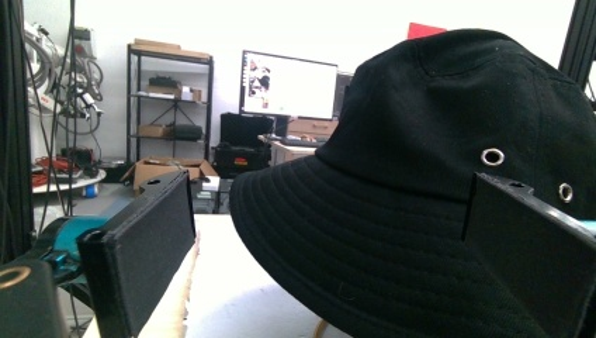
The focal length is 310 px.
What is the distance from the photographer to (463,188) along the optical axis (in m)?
0.137

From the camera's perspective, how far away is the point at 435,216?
13.6cm

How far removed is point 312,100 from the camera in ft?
6.506

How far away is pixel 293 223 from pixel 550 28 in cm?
408.6

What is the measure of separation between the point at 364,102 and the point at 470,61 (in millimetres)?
63

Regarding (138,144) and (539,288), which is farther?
(138,144)

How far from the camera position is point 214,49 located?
310.7 centimetres

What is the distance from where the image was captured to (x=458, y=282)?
0.383 ft

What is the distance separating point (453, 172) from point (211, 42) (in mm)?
3351

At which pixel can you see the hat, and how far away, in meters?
(422, 141), 0.152 meters

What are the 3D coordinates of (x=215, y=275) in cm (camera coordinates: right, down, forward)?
(-9.8, 12.5, 36.0)

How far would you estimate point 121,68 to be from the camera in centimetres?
299.9

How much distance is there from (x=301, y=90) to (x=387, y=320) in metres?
1.909

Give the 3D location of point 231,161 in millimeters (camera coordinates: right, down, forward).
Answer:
(-668, -78, 3043)

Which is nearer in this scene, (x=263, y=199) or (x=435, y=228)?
(x=435, y=228)

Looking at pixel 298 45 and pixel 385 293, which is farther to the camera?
pixel 298 45

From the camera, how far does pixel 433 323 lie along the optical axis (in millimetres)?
115

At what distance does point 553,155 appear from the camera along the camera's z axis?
0.471ft
